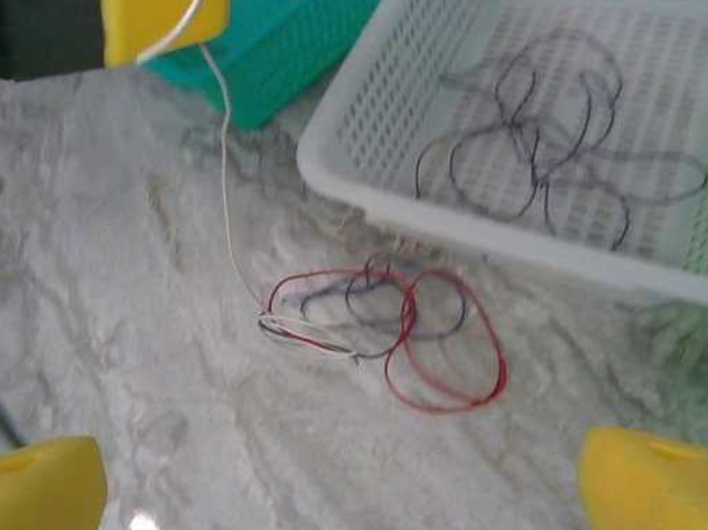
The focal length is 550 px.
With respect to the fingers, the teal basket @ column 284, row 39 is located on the left.
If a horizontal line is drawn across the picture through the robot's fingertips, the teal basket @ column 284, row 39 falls above it.
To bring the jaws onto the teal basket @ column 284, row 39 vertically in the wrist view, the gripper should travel 3.9 cm up.
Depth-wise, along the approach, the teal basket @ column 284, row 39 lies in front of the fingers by 39.7 cm.
